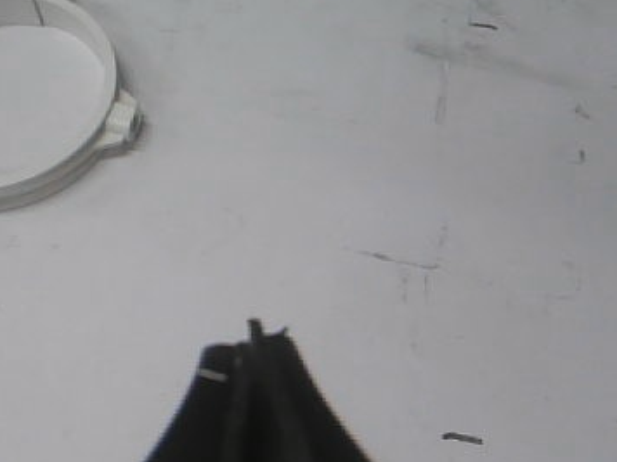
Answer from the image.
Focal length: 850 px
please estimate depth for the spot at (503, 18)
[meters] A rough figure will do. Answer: 0.45
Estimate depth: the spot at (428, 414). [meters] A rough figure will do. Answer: 0.35
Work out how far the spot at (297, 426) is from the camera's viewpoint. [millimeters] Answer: 90
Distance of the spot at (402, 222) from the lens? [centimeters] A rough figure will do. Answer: 39
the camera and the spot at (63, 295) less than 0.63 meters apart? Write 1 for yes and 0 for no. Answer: 1
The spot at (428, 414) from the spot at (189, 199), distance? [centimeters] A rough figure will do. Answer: 14
